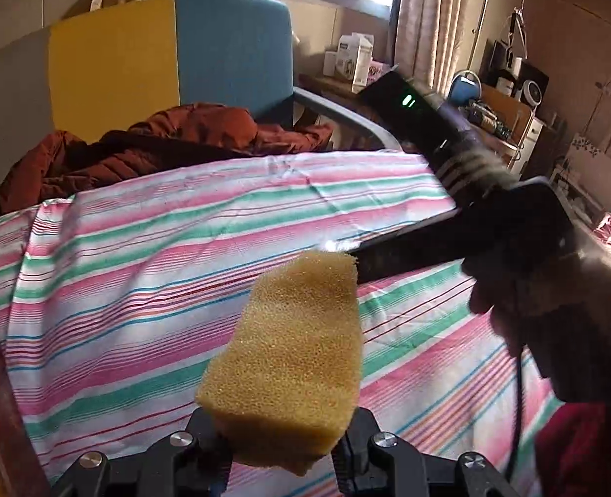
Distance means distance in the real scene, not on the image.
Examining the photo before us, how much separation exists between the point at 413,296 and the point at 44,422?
31.8 cm

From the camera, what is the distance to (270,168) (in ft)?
1.36

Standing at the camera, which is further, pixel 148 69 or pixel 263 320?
pixel 148 69

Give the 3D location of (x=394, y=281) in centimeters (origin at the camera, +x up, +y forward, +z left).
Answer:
(-2.9, 27.9, -8.5)

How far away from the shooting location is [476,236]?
12.5 centimetres

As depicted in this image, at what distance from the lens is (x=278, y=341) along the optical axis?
0.268 ft

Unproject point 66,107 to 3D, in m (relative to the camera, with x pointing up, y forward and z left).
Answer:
(0.437, 0.587, 0.640)

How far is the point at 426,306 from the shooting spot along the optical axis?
0.853ft

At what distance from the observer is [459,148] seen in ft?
0.43

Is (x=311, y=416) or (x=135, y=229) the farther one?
(x=135, y=229)

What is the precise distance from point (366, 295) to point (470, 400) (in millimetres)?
126

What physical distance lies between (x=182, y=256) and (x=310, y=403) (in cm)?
21.9

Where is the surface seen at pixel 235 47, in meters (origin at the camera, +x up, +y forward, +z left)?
(0.630, 0.773, 0.194)

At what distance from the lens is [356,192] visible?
401 millimetres

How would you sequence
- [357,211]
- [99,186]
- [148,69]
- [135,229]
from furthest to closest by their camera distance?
[148,69] → [99,186] → [357,211] → [135,229]

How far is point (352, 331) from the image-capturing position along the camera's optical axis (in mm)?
86

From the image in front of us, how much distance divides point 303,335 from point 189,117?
0.53 m

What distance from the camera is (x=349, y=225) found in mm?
337

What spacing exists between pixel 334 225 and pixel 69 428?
306 millimetres

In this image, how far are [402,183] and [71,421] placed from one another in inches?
19.54

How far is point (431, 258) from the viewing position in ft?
0.46

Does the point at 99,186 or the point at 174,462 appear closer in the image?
the point at 174,462

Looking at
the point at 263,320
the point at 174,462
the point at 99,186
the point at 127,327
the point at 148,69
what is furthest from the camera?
the point at 148,69
